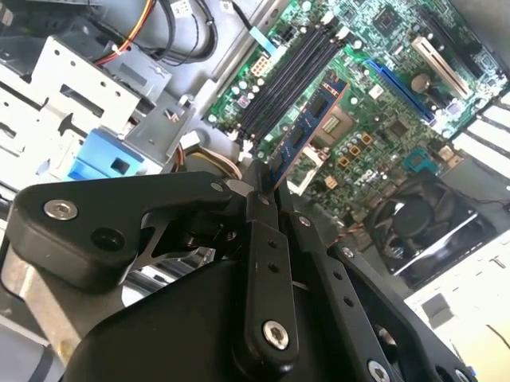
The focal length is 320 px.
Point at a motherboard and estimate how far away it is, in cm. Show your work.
Location: (418, 73)
Opposite edges: (275, 24), (457, 163)
Size in the image = sqrt((457 - 275)^2 + (163 - 24)^2) = 229 px
True size: about 25.2 cm
Depth = focal length * true size / size in the image = 320 * 25.2 / 229 = 35.2 cm
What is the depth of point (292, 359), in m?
0.060
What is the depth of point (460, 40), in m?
0.323
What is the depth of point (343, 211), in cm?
42.6
